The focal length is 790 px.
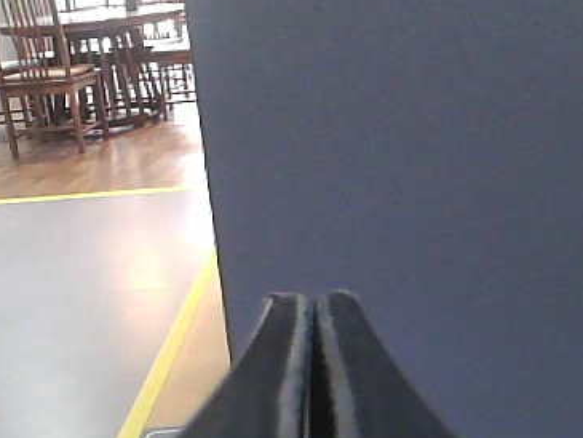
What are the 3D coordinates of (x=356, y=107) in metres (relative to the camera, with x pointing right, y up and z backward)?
(0.042, 0.071, -0.498)

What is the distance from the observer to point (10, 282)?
3.00 metres

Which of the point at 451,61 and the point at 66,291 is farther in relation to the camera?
the point at 66,291

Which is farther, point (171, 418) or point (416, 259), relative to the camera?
point (171, 418)

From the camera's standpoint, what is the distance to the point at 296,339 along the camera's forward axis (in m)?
0.10

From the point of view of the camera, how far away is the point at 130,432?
1.95 meters

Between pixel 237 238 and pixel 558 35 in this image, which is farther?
pixel 237 238

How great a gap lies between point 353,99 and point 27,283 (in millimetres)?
2673

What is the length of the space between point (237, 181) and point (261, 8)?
0.11m

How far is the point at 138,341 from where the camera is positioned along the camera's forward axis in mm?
2399

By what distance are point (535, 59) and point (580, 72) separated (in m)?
0.03

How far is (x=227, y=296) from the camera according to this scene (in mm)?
557

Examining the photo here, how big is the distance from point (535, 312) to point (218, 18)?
286mm

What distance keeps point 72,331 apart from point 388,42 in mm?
2212

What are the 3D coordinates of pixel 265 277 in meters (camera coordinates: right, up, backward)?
(-0.017, -0.039, -0.545)

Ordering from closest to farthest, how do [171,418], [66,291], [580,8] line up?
[580,8]
[171,418]
[66,291]

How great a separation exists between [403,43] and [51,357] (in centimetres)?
210.3

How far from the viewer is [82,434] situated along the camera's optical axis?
197.6cm

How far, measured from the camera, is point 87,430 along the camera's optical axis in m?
1.99

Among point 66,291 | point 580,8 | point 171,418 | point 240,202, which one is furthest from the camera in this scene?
point 66,291

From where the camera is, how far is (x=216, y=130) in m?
0.51

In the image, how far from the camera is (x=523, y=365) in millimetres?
550

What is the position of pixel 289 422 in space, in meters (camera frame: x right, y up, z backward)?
(0.000, -0.021, -0.084)
